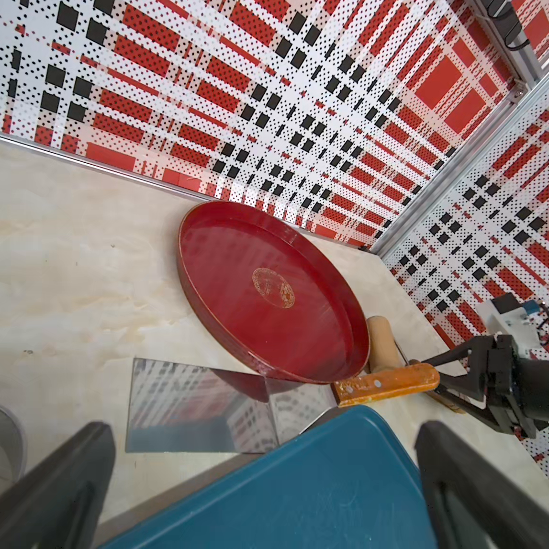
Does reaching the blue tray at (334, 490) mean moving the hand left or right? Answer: right
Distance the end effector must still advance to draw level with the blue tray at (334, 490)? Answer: about 10.7 cm
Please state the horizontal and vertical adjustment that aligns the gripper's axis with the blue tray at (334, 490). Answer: 6.6 cm to the right, 21.5 cm down
